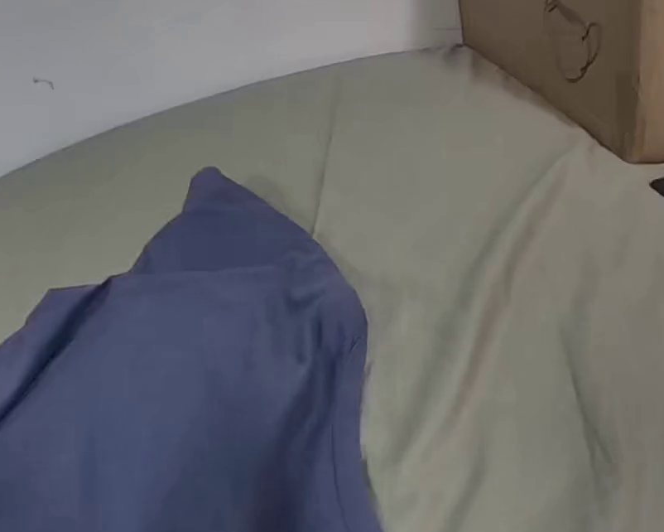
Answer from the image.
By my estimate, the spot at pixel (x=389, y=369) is 33 cm from the camera.
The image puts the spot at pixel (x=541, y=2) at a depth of 61 cm.
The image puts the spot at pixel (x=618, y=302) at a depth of 35 cm.
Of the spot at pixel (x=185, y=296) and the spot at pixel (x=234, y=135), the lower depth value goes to the spot at pixel (x=185, y=296).
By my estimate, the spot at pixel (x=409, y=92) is 75 cm from the camera.
